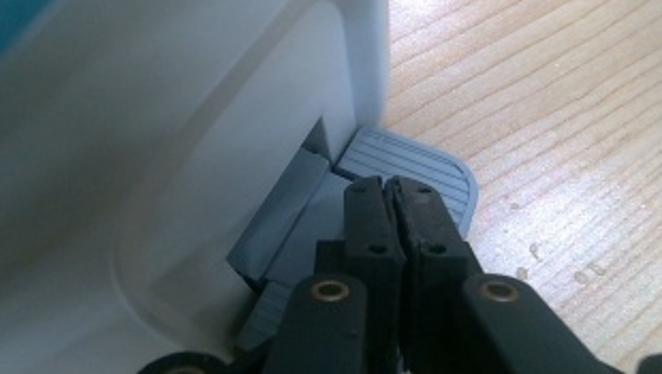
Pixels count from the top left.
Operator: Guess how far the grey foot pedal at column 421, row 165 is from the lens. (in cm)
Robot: approximately 13 centimeters
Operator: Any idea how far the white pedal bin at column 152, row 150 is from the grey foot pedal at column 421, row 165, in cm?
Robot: approximately 8 centimeters
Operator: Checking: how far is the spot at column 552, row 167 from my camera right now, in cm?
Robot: approximately 13 centimeters
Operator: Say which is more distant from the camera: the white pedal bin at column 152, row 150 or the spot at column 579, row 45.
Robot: the spot at column 579, row 45
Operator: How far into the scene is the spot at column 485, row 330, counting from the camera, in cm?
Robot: approximately 6 centimeters
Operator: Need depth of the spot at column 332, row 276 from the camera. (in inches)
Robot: approximately 3 inches
